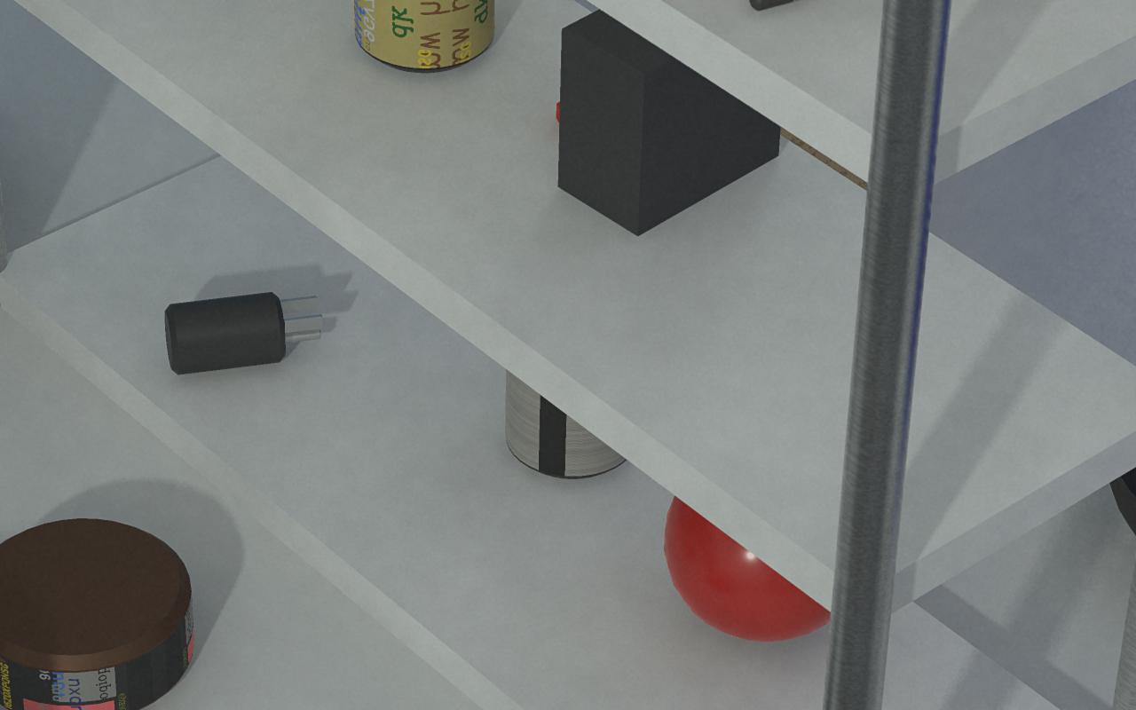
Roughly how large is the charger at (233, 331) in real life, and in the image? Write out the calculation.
Physical span ~ 6.4 cm
Opposite edges: (165, 340), (322, 321)
Span in pixels = sqrt((322 - 165)**2 + (340 - 321)**2) = 158 px
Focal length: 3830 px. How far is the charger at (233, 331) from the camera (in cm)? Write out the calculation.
Depth = focal length * physical span / span in pixels = 3830 * 6.4 / 158 = 155.1 cm
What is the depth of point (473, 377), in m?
1.565
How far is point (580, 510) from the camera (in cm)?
150.1
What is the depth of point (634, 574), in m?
1.472
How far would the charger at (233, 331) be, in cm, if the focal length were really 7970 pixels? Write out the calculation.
Depth = focal length * physical span / span in pixels = 7970 * 6.4 / 158 = 322.8 cm
